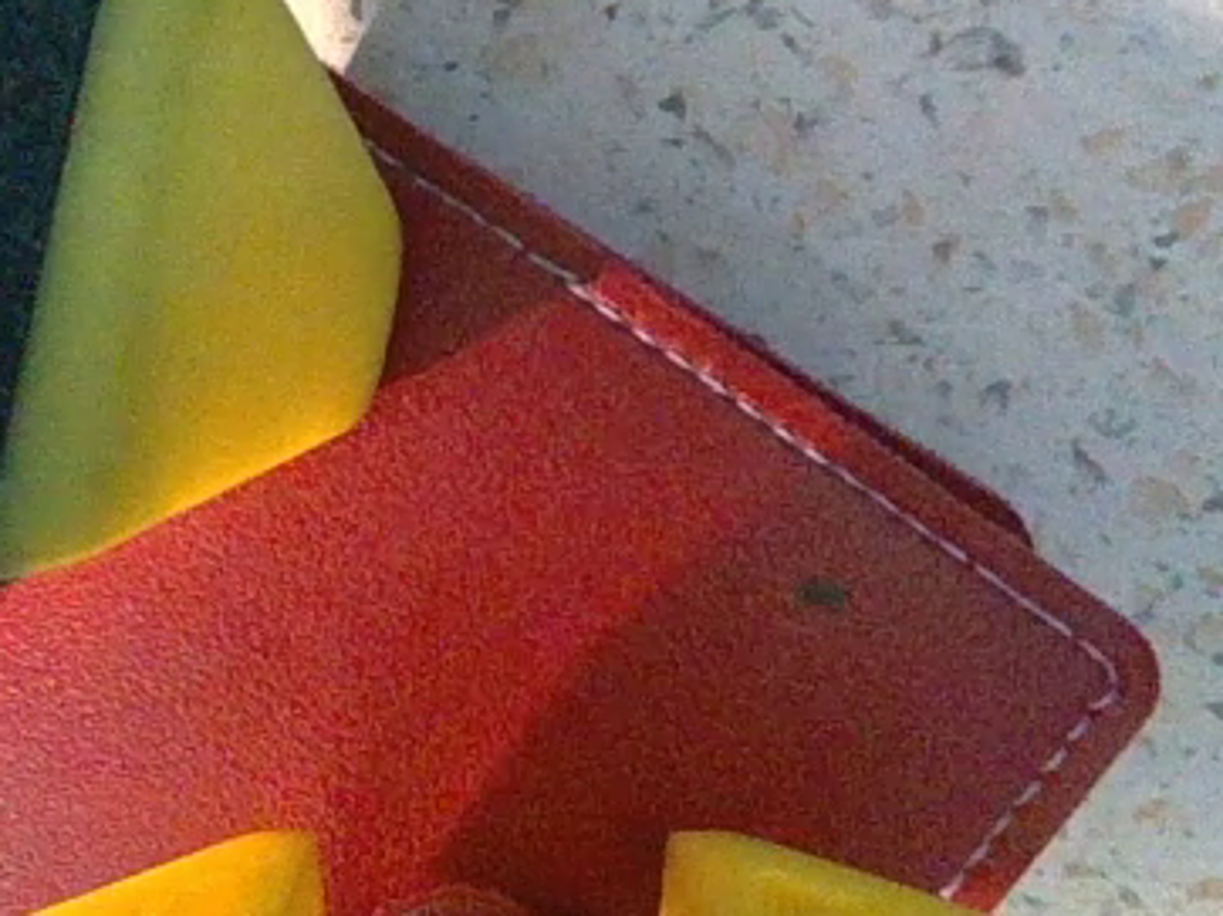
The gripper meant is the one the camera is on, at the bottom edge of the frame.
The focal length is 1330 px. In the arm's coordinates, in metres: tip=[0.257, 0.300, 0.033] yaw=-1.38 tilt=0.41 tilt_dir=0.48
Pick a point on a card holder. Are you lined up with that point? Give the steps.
Card holder: at (532, 599)
Where the gripper would land: (494, 886)
Error right in the image ≈ 0.002 m
Error up in the image ≈ 0.021 m
Image right, in the arm's axes = (cos(yaw), sin(yaw)) = (cos(-1.38), sin(-1.38)) = (0.190, -0.982)
Image up, in the arm's axes = (-sin(yaw), cos(yaw)) = (0.982, 0.190)
Move = error right × image right + error up × image up = 0.002 × (0.190, -0.982) + 0.021 × (0.982, 0.190) = (0.021, 0.002) m
Target = tip + move = (0.257, 0.300) + (0.021, 0.002) = (0.278, 0.302) m
Distance to move = √(0.021² + 0.002²) = 0.021 m
Lined up (within 0.02 m)? 0.021 ≥ 0.02, so no
